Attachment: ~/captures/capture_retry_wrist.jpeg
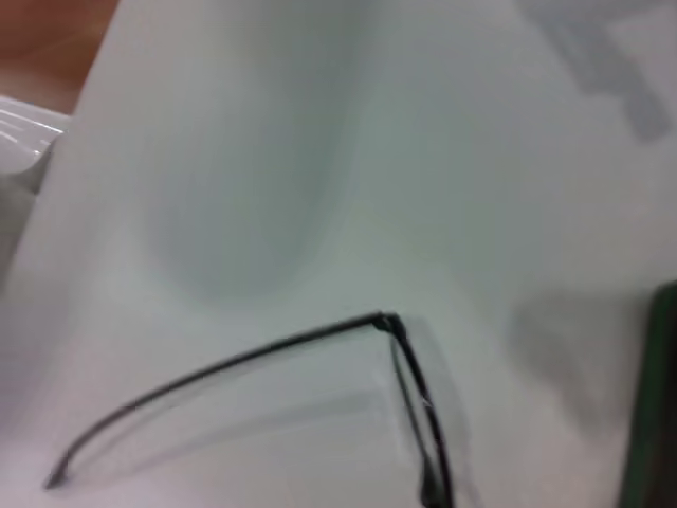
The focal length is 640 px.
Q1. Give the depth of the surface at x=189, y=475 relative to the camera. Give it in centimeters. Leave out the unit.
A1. 24.6

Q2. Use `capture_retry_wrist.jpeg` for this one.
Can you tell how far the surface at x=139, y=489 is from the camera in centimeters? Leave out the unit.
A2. 24.4

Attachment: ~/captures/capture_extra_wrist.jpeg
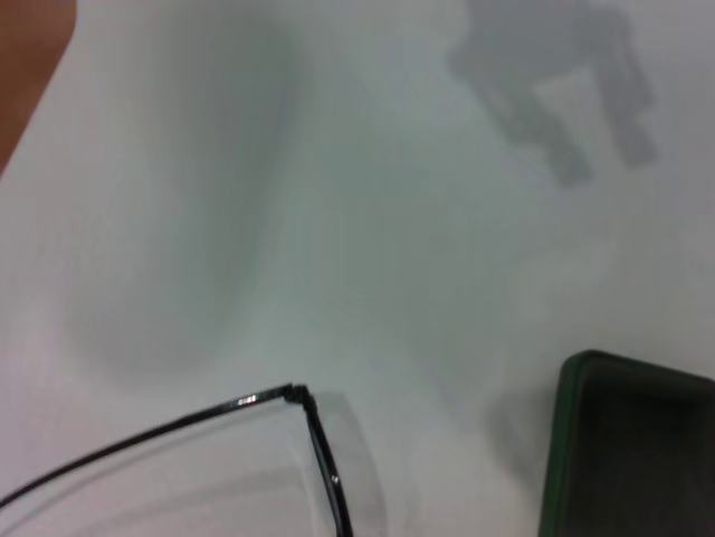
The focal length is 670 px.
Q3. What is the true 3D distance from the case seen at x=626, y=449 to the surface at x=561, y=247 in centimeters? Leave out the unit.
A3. 9.1

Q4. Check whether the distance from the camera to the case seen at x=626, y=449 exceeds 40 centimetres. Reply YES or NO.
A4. NO

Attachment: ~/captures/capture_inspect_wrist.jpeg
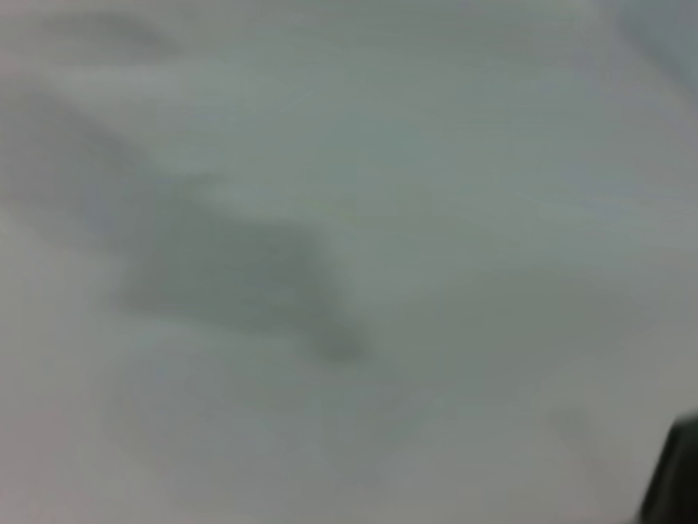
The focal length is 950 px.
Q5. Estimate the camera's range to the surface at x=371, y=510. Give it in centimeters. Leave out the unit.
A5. 30.6

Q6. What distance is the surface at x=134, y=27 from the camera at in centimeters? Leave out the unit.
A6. 49.7

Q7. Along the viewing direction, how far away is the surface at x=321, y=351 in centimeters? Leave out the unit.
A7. 35.7

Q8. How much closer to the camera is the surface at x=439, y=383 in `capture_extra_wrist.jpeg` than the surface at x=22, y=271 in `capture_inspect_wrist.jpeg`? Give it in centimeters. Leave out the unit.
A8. 5.1

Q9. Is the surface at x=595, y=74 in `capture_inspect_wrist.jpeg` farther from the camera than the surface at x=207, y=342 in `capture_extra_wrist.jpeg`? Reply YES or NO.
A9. YES

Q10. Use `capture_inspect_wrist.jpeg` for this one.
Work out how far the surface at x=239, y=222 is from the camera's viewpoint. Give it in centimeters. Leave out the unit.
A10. 40.0

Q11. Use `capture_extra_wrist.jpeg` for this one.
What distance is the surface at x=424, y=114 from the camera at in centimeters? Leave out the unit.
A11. 31.8

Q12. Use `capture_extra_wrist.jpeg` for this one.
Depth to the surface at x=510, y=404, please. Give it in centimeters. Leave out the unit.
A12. 29.0

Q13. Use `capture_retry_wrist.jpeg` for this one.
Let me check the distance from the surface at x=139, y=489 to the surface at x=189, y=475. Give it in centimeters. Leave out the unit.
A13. 1.9

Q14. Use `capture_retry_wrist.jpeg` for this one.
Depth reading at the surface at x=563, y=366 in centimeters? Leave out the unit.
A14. 26.4

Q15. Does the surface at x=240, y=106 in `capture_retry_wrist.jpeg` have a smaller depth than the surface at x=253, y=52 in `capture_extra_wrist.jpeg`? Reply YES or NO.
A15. YES

